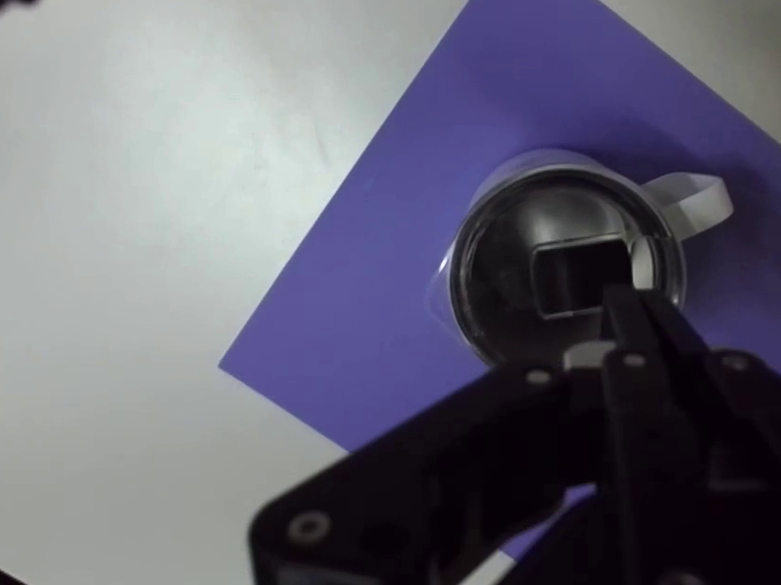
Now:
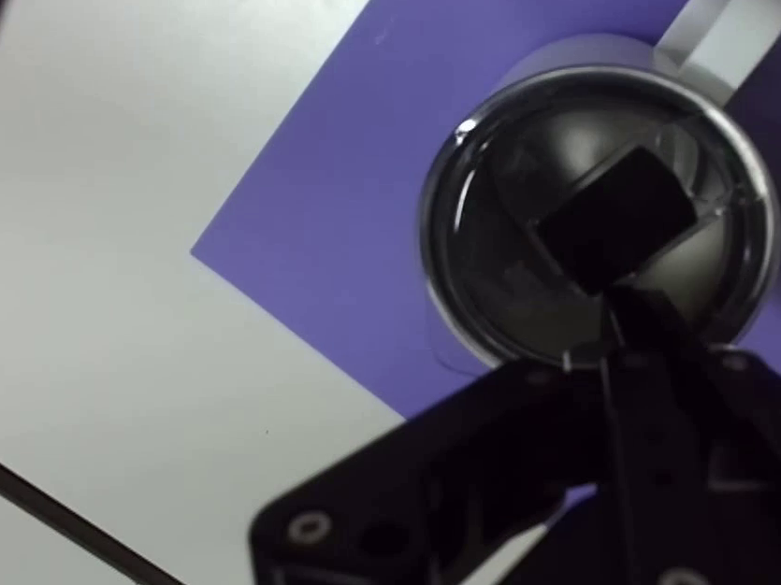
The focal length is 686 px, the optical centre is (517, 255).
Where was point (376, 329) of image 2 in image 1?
[376, 413]
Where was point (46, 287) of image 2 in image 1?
[89, 414]
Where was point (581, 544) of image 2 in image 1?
on the gripper
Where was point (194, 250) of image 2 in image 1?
[221, 364]
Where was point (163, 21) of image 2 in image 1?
[198, 188]
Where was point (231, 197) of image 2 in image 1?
[253, 318]
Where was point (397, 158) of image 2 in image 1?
[385, 272]
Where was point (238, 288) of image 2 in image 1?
[258, 393]
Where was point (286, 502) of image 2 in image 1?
on the gripper
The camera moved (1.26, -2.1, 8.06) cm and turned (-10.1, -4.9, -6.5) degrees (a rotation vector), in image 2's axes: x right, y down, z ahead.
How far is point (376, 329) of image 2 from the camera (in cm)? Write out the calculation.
In image 1: (376, 413)
Lens distortion: small
With the camera's turn undone = (376, 413) rotated by (10.1, 4.9, 6.5) degrees = (429, 275)
Parallax in y = 275 - 329 = -54 px
Pixels from centre = 275 - 255 = 20 px
Depth = (focal length * move down - pixels from centre * move ahead) / parallax = (686 * (-2.1) - 20 * 8.06) / (-54) = (-1440.6 - 161.2) / (-54) = -1601.8 / (-54) = 29.7 cm
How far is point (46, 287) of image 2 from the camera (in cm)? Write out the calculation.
In image 1: (89, 414)
Lens distortion: small
With the camera's turn undone = (89, 414) rotated by (10.1, 4.9, 6.5) degrees = (166, 243)
Parallax in x = 166 - 46 = 120 px
Pixels from centre = 166 - 517 = -351 px
Depth = (focal length * move right - pixels from centre * move ahead) / parallax = (686 * 1.26 - (-351) * 8.06) / 120 = (864.36 - (-2829.06)) / 120 = 3693.42 / 120 = 30.8 cm
